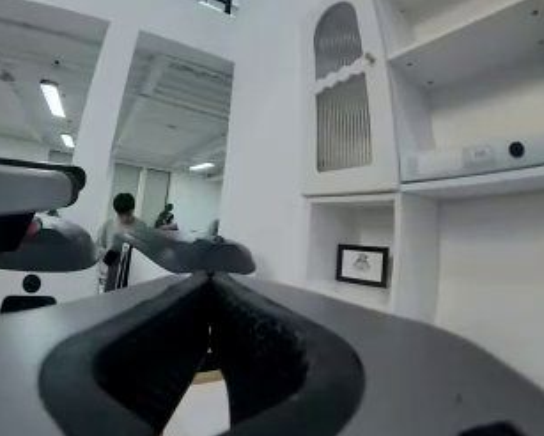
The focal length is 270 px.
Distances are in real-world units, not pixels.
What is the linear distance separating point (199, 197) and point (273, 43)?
16.364ft

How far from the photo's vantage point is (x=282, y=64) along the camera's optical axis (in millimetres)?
1286

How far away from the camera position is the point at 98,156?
131.1 centimetres

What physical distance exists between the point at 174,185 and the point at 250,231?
196.32 inches

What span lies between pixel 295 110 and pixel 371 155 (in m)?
0.700

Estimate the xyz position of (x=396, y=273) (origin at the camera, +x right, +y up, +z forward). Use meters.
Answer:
(0.261, -0.125, 0.579)

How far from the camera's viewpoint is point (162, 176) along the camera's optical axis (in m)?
6.080

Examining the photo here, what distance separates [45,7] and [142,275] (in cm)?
181.6

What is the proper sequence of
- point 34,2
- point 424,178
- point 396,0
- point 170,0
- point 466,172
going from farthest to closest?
1. point 170,0
2. point 34,2
3. point 396,0
4. point 424,178
5. point 466,172

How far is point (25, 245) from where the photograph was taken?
0.572m

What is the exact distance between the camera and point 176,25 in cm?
146.9

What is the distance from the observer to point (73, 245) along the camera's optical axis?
0.707 meters

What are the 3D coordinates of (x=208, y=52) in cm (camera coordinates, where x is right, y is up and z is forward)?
(-43.9, 118.7, 164.1)

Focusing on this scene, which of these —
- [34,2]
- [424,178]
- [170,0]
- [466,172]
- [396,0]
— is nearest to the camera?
[466,172]

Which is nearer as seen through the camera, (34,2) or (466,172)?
(466,172)

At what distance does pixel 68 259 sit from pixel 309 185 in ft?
2.455

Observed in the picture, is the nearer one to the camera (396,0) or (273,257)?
(396,0)

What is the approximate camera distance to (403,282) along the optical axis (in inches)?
23.18

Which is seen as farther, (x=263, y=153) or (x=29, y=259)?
(x=263, y=153)

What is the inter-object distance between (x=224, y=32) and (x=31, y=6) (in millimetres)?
1458

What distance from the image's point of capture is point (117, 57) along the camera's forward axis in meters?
1.281

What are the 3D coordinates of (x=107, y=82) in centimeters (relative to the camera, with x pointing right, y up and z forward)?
(-99.2, 78.1, 126.9)

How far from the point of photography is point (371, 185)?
0.613 m
